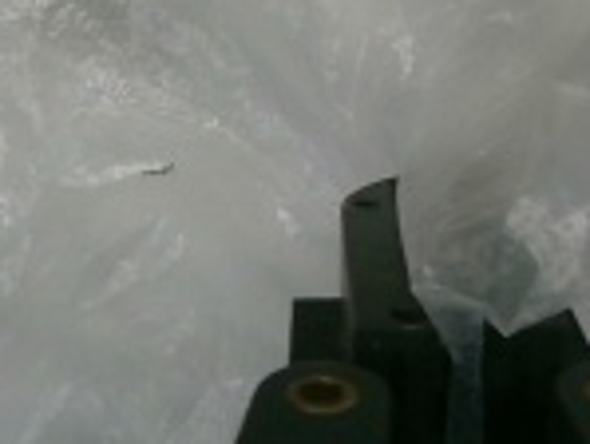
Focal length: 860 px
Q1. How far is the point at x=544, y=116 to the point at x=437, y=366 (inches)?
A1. Just about 2 in.

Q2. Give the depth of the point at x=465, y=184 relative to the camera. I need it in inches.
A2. The depth is 4 in.

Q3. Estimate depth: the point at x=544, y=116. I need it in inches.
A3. Somewhere near 4 in.

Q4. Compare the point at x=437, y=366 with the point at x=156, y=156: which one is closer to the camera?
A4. The closer one is the point at x=437, y=366.

